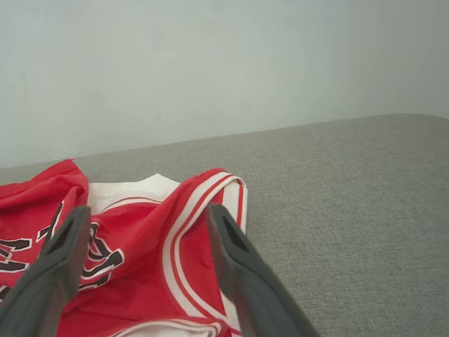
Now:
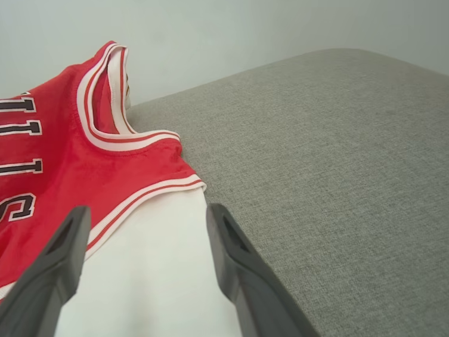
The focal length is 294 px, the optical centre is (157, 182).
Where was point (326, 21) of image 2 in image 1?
[419, 82]
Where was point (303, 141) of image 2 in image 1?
[379, 209]
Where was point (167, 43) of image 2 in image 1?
[252, 83]
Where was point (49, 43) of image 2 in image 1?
[146, 70]
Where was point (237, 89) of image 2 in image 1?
[318, 142]
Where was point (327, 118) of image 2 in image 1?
[406, 191]
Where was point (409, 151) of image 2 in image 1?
out of view
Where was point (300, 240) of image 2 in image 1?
[364, 304]
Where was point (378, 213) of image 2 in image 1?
[443, 295]
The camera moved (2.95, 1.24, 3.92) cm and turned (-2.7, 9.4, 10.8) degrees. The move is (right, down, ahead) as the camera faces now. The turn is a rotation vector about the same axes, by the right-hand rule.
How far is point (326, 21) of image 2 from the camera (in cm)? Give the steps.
Same point in image 1: (419, 82)
Lens distortion: too large to triangulate
Depth ≈ 51.8 cm
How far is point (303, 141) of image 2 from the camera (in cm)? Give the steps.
Same point in image 1: (379, 209)
Lens distortion: too large to triangulate
Depth ≈ 23.5 cm
